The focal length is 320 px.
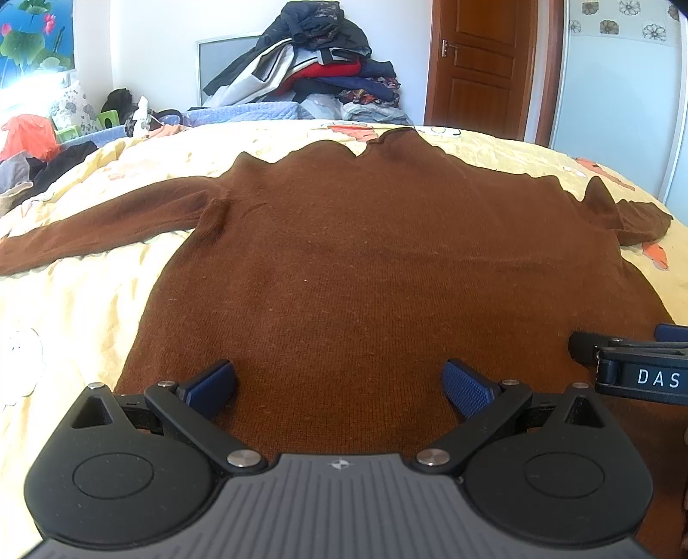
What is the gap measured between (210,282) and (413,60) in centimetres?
243.2

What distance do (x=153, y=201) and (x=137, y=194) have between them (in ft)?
0.083

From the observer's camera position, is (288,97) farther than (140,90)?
No

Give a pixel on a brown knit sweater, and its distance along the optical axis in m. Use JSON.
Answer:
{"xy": [366, 267], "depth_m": 0.207}

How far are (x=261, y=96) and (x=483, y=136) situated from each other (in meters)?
1.442

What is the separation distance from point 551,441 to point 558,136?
164.3 centimetres

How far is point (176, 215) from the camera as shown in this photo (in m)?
0.258

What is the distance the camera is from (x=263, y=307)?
0.584ft

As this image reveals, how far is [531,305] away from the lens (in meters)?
0.179

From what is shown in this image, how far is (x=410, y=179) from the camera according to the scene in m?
0.326

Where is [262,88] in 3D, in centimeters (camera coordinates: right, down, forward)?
(-42.5, -110.8, 150.4)

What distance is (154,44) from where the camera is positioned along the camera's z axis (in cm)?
169.7

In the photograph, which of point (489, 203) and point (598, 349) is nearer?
point (598, 349)

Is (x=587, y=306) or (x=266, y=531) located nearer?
(x=266, y=531)

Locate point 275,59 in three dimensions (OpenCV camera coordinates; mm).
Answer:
(-359, -1295, 1469)

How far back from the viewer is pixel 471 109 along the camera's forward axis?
6.729 ft

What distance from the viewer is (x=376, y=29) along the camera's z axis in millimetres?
1731

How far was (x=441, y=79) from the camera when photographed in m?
1.929

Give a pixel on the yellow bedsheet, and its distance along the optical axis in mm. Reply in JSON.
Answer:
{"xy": [78, 310], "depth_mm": 168}
